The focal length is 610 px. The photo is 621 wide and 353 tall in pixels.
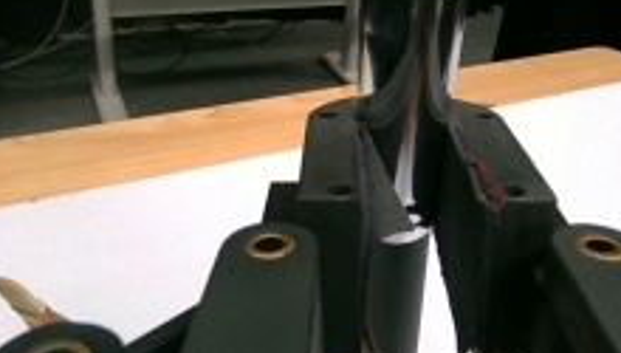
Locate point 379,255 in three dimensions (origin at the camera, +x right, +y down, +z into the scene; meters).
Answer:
(0.010, 0.011, 0.087)

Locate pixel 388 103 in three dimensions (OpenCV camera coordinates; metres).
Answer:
(0.012, -0.011, 0.092)

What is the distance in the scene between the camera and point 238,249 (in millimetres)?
71

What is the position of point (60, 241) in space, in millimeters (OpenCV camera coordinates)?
(-126, 32, 321)

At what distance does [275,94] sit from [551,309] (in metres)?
1.781

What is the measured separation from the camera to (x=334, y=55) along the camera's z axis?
2087mm

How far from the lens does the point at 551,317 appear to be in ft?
0.241

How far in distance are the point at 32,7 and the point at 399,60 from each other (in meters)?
1.821

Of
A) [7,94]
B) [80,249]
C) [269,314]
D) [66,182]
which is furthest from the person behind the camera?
[7,94]

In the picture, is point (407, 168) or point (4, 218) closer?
point (407, 168)

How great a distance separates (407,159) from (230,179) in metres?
0.284

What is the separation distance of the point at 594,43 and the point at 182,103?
43.99 inches

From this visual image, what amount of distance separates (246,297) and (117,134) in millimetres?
395

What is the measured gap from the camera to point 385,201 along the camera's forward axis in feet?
0.291

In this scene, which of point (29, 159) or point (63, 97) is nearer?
point (29, 159)

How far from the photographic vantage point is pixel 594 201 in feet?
1.285

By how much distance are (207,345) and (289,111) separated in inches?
16.86

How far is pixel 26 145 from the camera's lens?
414 mm

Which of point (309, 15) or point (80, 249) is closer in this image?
point (80, 249)

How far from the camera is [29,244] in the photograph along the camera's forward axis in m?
0.319

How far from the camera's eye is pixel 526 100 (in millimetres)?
530

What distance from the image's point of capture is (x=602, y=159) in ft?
1.417

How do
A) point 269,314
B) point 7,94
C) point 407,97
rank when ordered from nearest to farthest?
point 269,314
point 407,97
point 7,94
